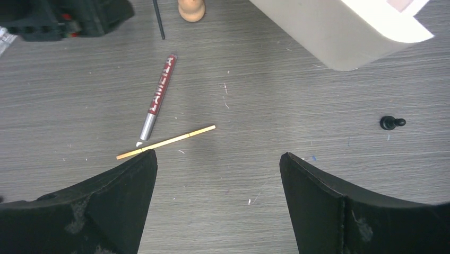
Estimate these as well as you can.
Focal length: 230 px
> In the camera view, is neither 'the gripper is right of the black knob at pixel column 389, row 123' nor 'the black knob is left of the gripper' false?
No
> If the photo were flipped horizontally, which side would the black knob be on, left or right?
Left
